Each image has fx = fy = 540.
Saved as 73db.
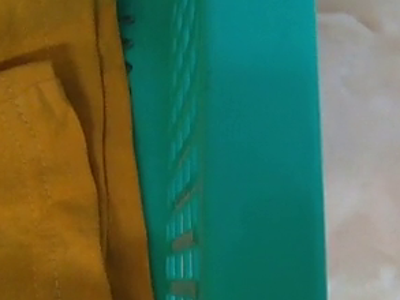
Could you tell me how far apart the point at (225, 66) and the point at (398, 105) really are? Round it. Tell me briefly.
Straight line: 13 centimetres.
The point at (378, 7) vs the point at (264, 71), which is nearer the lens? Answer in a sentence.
The point at (264, 71) is closer.
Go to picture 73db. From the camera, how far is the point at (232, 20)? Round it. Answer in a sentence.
The depth is 7 centimetres.
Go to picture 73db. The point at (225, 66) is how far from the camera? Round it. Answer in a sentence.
That's 6 centimetres.
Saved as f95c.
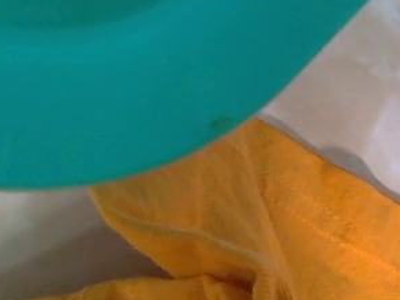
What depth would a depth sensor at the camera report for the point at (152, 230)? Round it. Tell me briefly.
About 13 centimetres from the camera.
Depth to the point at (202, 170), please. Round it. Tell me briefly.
Maybe 13 centimetres.
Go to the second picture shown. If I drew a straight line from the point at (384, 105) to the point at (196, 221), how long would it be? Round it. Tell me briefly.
8 centimetres
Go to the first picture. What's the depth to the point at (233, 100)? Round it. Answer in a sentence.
Its depth is about 6 centimetres.
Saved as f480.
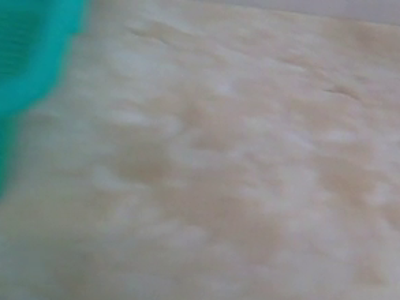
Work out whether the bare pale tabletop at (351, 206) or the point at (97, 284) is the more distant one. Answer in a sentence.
That would be the bare pale tabletop at (351, 206).
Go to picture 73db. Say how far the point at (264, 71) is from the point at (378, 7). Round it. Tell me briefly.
roughly 14 centimetres
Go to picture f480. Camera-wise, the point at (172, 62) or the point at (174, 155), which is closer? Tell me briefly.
Closer: the point at (174, 155)
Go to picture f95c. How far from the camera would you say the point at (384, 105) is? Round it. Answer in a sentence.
That's 17 centimetres.
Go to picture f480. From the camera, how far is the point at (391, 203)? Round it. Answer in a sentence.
The depth is 34 centimetres.
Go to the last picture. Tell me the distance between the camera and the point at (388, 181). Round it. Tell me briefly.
Depth: 35 centimetres.
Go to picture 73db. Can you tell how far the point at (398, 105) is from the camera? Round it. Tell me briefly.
Roughly 18 centimetres.
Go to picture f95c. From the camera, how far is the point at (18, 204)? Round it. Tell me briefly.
About 15 centimetres from the camera.
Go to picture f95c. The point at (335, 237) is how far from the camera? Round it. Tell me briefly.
Maybe 16 centimetres.
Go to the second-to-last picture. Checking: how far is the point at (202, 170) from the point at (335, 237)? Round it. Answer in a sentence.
The distance is about 5 centimetres.
